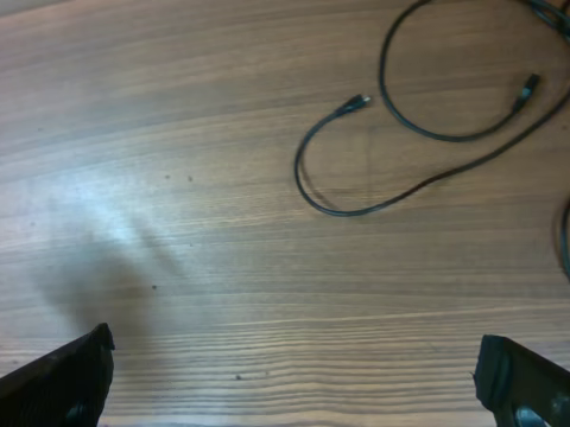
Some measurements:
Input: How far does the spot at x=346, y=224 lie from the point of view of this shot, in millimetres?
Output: 460
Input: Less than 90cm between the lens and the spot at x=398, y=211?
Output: yep
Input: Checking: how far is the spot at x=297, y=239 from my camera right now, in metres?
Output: 0.470
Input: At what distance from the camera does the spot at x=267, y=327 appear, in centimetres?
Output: 46.0
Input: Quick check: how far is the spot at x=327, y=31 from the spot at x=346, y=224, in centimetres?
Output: 26.0
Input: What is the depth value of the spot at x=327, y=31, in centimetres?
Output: 50.7
